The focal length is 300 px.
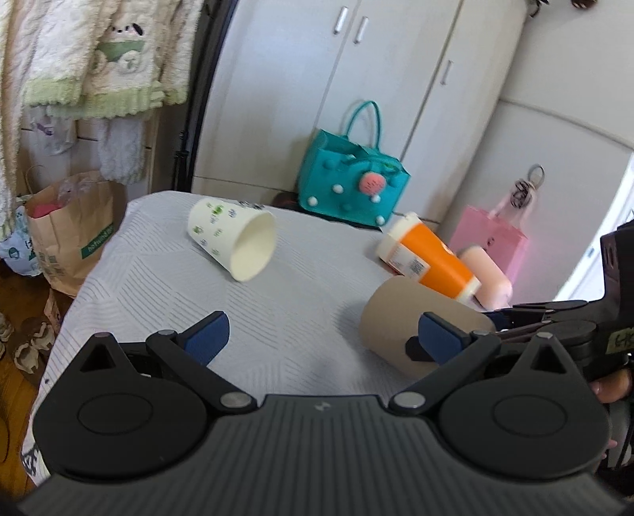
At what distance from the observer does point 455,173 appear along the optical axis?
111.5 centimetres

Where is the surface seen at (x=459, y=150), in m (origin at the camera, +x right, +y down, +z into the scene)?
(0.558, -0.380, 1.054)

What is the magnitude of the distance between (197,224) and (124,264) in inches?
3.39

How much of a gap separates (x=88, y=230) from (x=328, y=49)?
2.933 feet

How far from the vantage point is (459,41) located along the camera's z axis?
2.563ft

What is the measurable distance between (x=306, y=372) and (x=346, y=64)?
854mm

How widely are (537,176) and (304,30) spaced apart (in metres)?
0.885

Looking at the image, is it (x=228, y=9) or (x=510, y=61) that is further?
(x=510, y=61)

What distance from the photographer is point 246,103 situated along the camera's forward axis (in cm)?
77.4

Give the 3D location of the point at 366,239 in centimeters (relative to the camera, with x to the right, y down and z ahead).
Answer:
(7.2, -1.0, 46.0)

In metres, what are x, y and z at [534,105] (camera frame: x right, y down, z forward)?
(0.806, -0.527, 0.804)

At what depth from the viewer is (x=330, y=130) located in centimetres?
89.0

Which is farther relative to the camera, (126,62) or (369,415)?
(126,62)

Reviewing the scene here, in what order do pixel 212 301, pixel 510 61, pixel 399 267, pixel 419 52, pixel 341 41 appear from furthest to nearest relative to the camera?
pixel 510 61 > pixel 419 52 > pixel 341 41 > pixel 399 267 > pixel 212 301

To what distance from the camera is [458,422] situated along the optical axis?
47mm

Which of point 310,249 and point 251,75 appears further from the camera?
point 251,75

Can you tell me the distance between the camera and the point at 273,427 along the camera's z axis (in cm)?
4.8

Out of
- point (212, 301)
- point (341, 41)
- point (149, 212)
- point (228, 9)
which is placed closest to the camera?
point (212, 301)

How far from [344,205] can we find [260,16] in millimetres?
606

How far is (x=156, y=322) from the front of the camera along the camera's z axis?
0.207 meters

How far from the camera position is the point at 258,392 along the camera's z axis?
7.57 inches

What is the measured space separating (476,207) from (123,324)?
1.203m

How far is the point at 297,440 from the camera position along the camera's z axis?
0.045m
